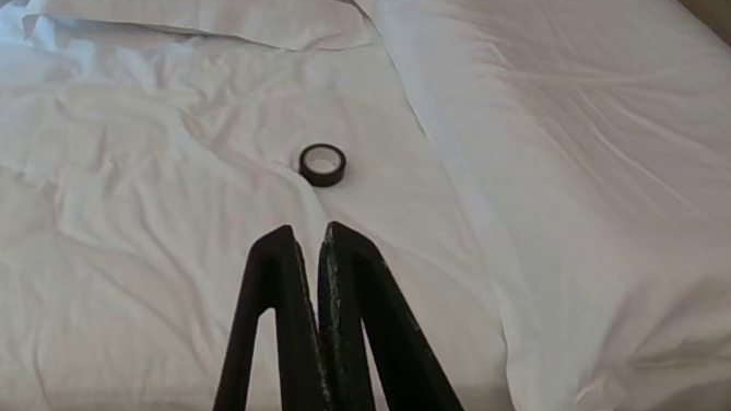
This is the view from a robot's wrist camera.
Q: Point (132, 1) closer than 2.3 metres to the lens? Format: JSON
A: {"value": true}
Q: Say the depth of point (652, 384). Measure in metres. A rough figure will do. Format: JSON
A: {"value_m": 0.73}
Q: I'd like the distance from the camera to point (649, 251). Measure in metres. A rough figure will do. Format: JSON
A: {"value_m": 0.69}
Q: Estimate the camera's range to point (641, 360). Measure in metres. A rough figure will do. Format: JSON
A: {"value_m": 0.69}
